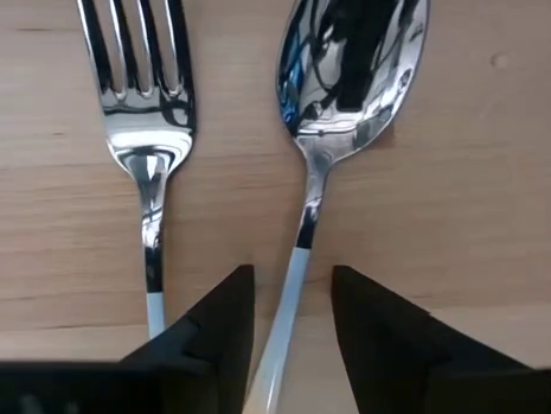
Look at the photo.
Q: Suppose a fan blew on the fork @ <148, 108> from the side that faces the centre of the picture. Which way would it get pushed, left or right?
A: left
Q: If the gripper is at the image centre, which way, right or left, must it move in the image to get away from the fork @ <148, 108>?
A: right
